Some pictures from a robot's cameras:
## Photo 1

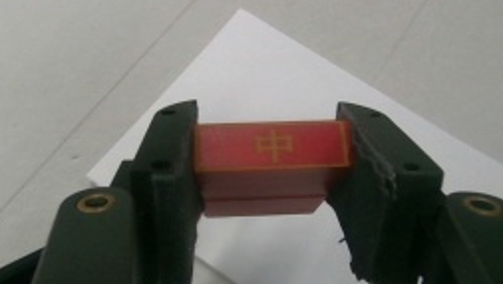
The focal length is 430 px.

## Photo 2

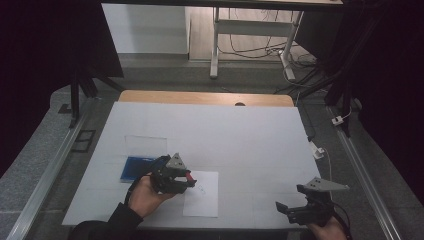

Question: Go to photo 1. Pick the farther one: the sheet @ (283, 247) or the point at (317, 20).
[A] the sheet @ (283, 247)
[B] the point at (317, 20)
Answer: B

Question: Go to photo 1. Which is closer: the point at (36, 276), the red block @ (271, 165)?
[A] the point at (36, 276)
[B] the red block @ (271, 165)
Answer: A

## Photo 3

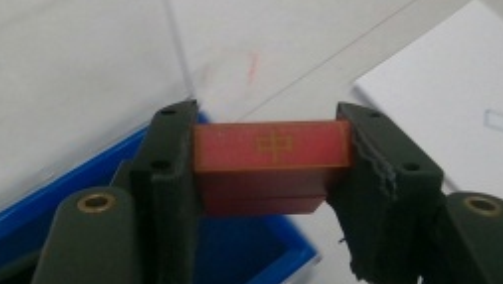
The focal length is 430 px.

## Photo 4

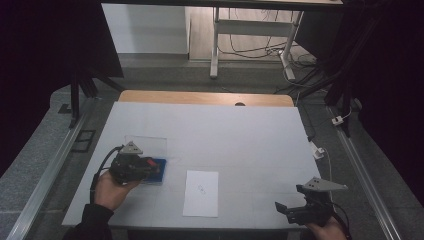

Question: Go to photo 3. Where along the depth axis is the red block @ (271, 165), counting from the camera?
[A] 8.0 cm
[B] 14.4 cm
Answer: A

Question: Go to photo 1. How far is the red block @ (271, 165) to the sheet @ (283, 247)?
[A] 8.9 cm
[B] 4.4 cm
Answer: A

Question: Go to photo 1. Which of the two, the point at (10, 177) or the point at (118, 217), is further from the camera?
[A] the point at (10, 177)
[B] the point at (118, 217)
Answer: A

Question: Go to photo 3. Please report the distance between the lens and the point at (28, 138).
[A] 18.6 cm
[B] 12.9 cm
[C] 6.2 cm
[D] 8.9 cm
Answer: A

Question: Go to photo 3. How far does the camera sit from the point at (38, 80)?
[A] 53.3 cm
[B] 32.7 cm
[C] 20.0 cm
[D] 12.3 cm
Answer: C

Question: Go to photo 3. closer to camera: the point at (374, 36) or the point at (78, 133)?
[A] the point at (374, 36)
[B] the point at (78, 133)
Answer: B

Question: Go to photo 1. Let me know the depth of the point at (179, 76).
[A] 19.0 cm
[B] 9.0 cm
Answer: A

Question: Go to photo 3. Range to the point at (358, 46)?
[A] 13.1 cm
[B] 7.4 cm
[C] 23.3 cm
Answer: C

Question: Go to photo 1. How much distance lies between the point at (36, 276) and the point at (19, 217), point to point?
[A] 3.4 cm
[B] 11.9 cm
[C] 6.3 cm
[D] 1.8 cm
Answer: B

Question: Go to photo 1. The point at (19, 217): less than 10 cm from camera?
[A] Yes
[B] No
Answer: B

